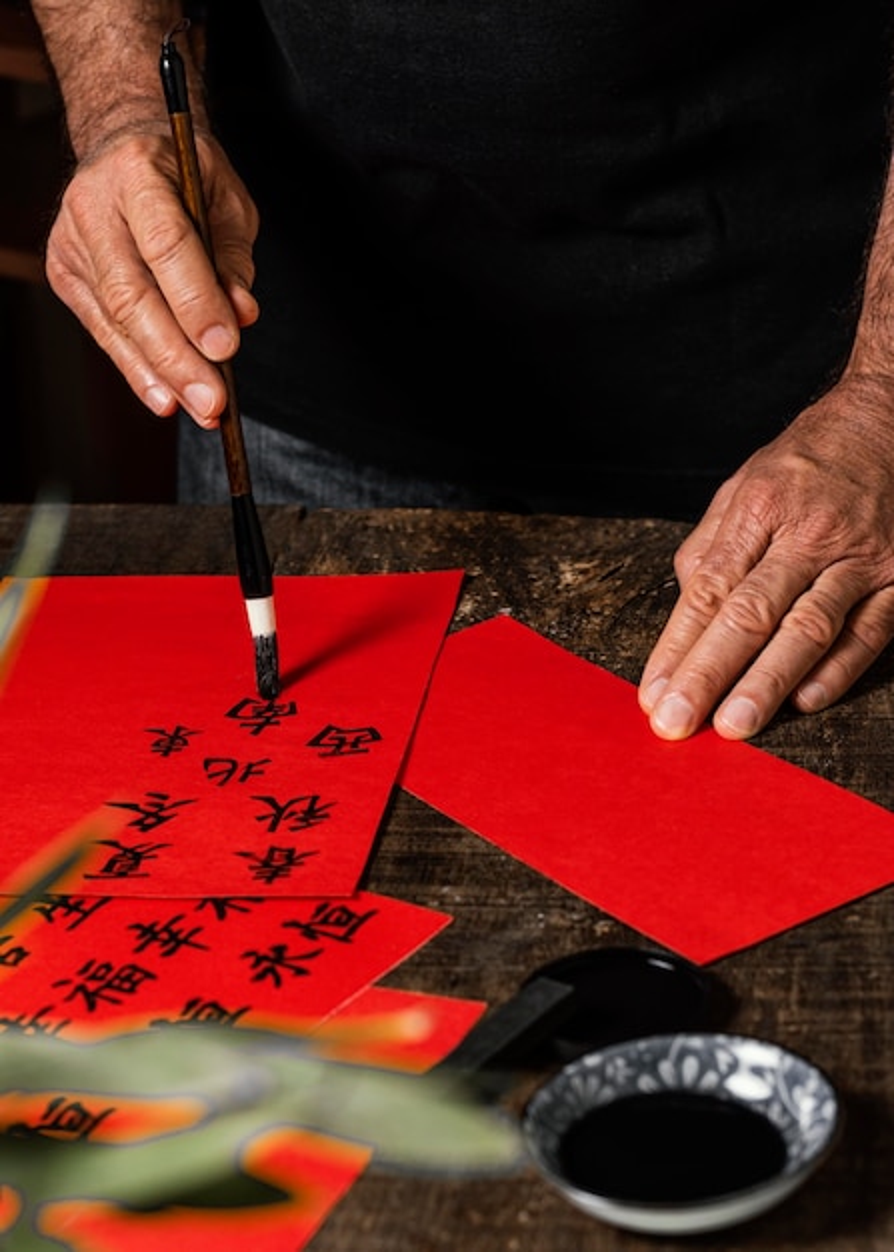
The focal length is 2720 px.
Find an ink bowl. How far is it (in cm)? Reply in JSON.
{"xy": [683, 1129], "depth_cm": 89.0}
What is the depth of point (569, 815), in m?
1.10
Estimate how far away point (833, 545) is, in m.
1.24
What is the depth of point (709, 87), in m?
1.46
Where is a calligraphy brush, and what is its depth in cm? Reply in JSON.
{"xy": [233, 417], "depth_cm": 124.5}
